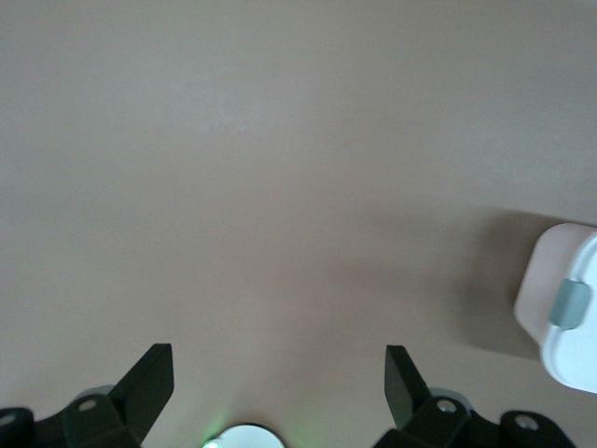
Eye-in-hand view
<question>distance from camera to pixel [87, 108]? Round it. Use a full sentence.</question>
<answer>Pixel [87, 108] sits 24 in from the camera.</answer>
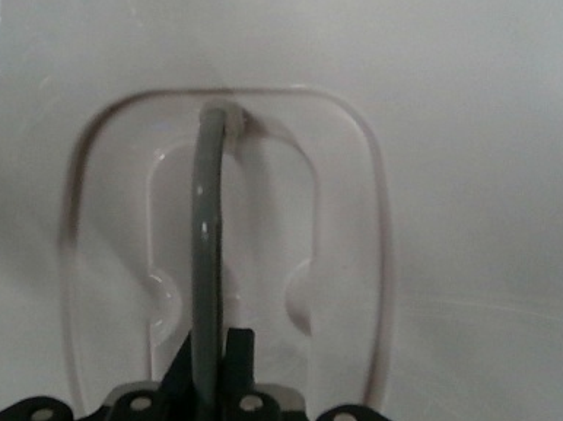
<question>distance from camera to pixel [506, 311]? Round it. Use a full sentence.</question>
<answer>Pixel [506, 311] sits 7 in from the camera.</answer>
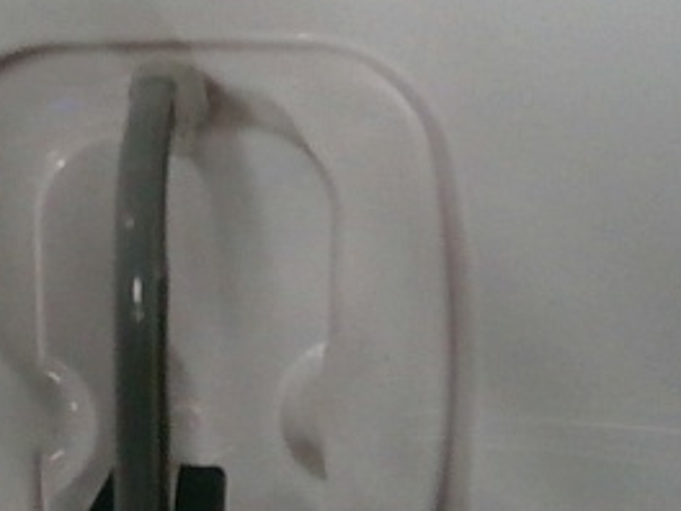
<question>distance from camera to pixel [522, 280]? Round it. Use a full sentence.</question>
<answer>Pixel [522, 280] sits 7 in from the camera.</answer>
